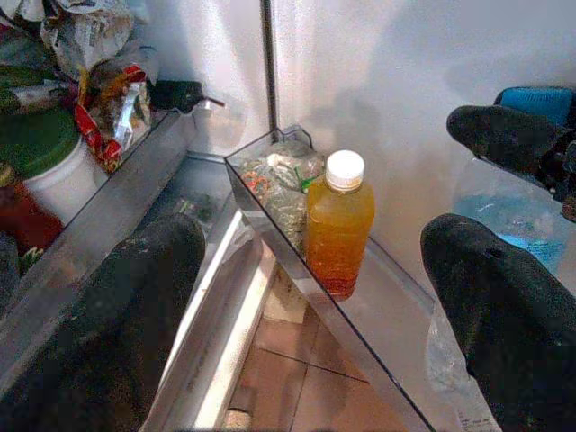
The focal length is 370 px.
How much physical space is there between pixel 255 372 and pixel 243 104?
53.2 centimetres

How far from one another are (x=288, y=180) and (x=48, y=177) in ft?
0.805

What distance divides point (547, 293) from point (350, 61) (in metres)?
0.364

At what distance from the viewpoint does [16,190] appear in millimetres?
327

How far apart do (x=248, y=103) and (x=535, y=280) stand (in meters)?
0.471

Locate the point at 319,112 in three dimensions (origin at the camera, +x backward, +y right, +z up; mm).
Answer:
(-447, 34, 128)

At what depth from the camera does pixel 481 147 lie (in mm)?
206

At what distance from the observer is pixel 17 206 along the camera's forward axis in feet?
1.090

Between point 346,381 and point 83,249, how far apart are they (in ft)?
1.867

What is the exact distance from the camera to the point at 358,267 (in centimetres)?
38.9

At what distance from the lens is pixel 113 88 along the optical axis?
16.79 inches

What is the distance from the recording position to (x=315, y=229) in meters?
0.334

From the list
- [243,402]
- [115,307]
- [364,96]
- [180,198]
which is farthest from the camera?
[243,402]

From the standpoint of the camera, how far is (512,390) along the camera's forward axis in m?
0.067

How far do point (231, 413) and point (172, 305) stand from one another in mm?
696

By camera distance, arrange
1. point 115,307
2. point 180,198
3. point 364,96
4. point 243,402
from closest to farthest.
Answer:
point 115,307
point 364,96
point 180,198
point 243,402

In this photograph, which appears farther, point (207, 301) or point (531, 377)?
point (207, 301)

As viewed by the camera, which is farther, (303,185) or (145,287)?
(303,185)

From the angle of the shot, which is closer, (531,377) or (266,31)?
(531,377)

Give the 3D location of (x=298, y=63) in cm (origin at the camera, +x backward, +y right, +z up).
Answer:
(-41.5, 0.8, 17.4)

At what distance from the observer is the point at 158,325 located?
74 mm

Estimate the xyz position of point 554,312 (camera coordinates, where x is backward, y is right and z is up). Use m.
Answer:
(-0.061, 0.044, -0.016)

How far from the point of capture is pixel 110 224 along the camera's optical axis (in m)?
0.441
